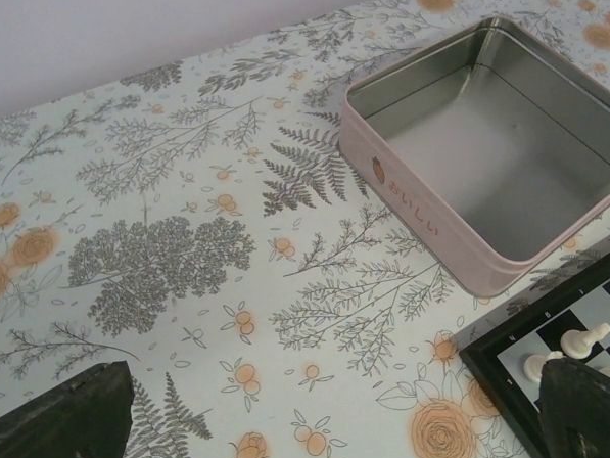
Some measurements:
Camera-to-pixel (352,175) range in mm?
360 mm

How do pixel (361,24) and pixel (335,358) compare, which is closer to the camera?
pixel (335,358)

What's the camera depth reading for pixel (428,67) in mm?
381 mm

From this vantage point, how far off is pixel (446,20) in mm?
458 mm

